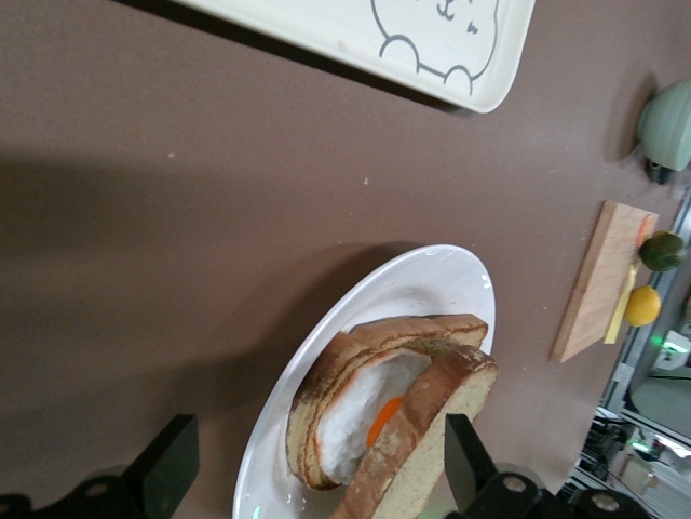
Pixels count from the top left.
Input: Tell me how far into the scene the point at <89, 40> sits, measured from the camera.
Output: 4.8 inches
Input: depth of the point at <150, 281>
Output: 6.1 inches
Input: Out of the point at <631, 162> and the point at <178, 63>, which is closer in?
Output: The point at <178, 63>
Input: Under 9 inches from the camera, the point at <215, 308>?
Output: Yes
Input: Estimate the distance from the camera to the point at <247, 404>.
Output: 8.3 inches
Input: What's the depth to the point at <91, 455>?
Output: 6.3 inches
